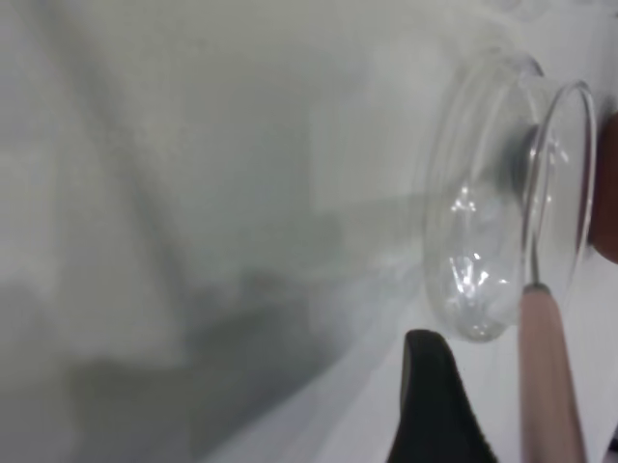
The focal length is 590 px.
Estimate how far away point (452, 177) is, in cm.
18.3
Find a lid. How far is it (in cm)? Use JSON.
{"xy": [512, 169], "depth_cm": 22.3}
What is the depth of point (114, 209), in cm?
8.8
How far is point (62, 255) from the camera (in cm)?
8.3
